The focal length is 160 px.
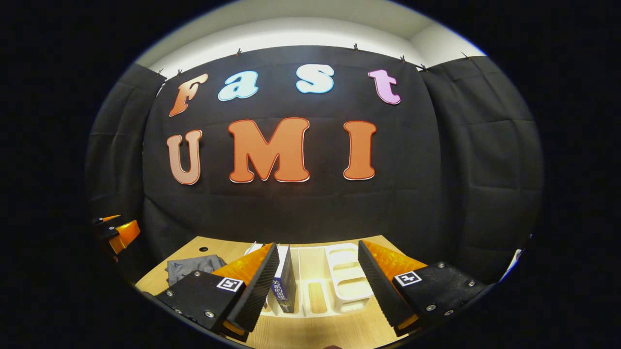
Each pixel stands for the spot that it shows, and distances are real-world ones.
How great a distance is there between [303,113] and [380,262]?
0.744 metres

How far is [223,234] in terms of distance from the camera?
0.759 metres

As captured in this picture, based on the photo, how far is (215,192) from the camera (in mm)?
707

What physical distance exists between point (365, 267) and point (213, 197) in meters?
0.833

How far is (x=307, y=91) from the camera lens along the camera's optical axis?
2.210 ft

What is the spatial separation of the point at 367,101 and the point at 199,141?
94.1 centimetres

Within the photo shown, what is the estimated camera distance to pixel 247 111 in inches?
26.15

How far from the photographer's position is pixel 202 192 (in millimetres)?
700

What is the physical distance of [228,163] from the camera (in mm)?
691

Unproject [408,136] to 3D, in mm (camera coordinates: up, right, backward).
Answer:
(281, 572, -754)

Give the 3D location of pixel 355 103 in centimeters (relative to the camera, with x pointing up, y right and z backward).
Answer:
(44.4, 23.1, -70.4)

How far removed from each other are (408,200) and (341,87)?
84.4 centimetres

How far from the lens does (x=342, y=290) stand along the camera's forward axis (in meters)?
0.286

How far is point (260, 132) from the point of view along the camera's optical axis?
2.255 feet

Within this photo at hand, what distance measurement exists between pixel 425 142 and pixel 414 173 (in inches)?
9.65

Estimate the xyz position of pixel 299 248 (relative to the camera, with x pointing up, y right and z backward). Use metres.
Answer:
(-0.247, -0.036, -0.437)

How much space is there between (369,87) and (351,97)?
0.508ft

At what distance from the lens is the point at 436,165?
783mm
